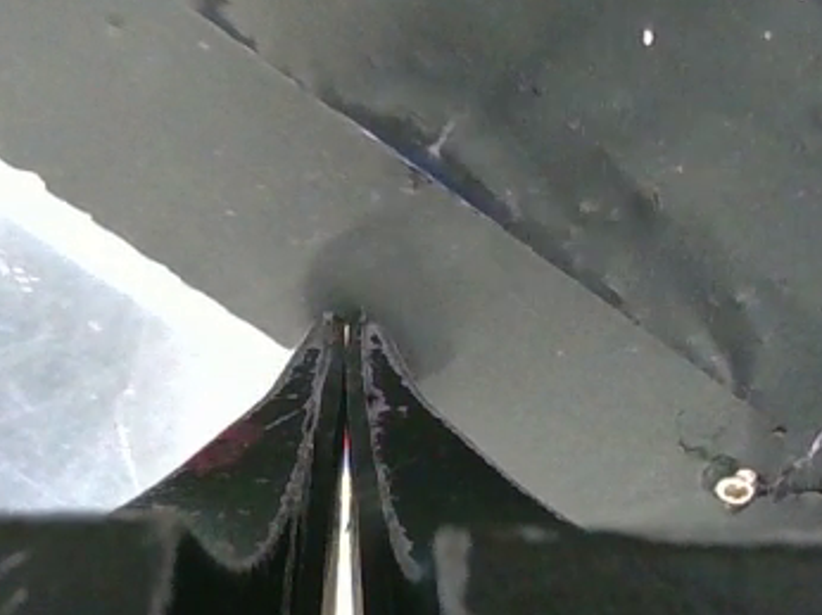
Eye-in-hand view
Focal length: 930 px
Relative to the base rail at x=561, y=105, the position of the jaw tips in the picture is lower.
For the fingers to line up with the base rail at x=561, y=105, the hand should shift 35 mm right.
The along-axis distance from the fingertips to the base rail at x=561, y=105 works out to 30 mm.
